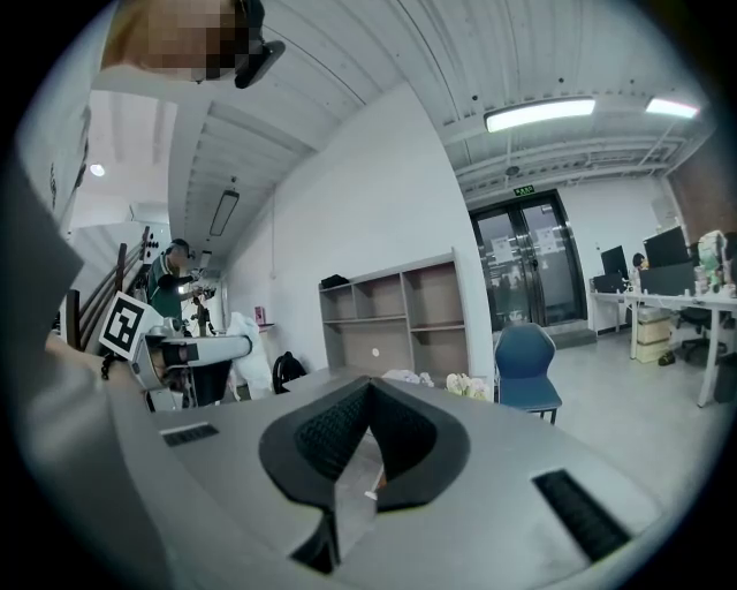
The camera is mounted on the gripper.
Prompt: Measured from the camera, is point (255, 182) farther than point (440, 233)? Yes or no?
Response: yes

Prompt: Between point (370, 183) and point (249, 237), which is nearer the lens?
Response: point (370, 183)

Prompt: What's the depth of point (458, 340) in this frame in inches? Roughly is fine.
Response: 31 in

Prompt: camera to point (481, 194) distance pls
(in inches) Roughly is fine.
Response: 101 in

